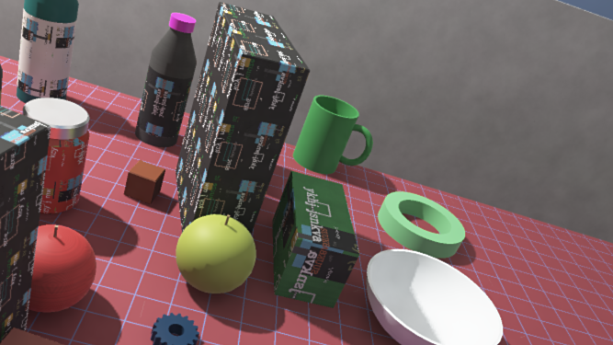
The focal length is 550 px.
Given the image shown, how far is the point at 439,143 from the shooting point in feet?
3.962

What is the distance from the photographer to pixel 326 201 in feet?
1.928

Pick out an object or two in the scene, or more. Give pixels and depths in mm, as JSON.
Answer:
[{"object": "gear", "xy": [171, 340], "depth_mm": 432}, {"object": "cube", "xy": [144, 181], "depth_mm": 584}, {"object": "box", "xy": [238, 117], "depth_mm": 483}, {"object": "bottle", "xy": [48, 30], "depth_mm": 648}]

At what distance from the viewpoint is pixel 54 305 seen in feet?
1.329

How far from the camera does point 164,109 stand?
2.248 feet

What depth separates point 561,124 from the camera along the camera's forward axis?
119.1 cm

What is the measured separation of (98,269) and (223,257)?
0.118m

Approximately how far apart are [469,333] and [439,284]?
0.062 metres

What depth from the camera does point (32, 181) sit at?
0.316m

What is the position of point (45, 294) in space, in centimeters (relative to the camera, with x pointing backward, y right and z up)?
(-39.5, -19.4, -9.1)

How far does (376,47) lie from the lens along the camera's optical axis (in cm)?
110.6

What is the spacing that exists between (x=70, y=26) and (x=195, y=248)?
366mm

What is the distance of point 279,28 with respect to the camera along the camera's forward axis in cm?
56.7

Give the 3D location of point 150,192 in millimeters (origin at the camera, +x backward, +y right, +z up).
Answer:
(-590, -171, -22)

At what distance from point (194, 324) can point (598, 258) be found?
0.684 meters
